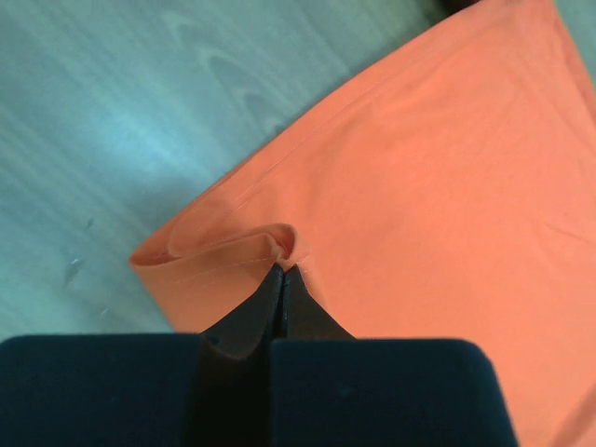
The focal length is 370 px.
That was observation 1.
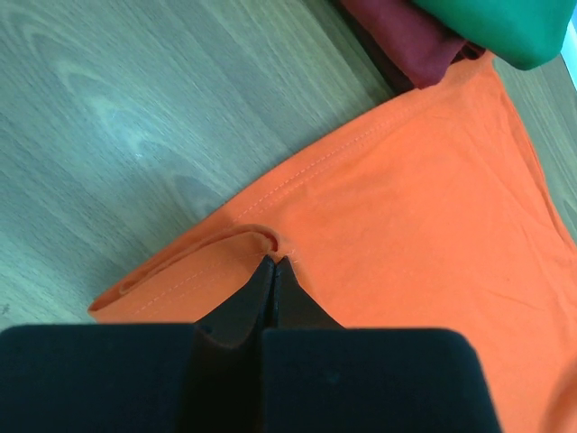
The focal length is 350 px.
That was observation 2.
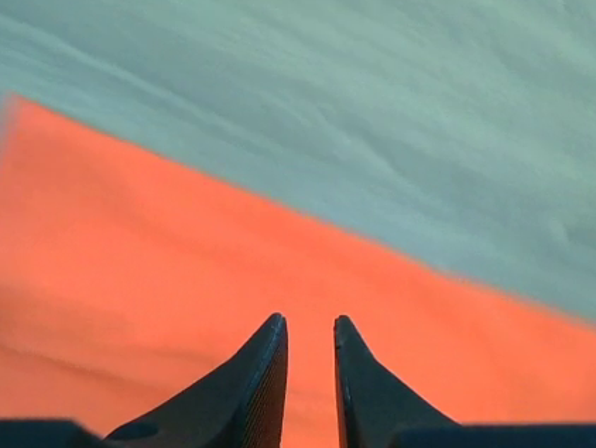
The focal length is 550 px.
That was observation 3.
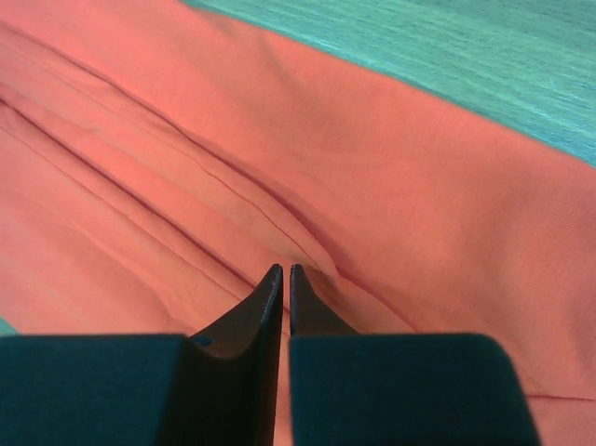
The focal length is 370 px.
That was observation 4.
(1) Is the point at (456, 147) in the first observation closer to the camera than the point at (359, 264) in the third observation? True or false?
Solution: true
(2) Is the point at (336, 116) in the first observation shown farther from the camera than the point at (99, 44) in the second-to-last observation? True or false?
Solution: false
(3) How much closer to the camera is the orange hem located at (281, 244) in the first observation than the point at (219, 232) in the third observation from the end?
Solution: 0.036 m
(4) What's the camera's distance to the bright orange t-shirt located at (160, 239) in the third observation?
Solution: 0.273 m
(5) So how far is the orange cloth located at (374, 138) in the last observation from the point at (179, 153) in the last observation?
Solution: 0.087 m
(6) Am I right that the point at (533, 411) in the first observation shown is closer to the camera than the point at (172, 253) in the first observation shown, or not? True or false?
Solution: false
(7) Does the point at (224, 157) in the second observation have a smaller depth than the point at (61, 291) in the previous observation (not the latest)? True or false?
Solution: true
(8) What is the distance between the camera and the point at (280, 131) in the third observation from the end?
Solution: 0.218 m
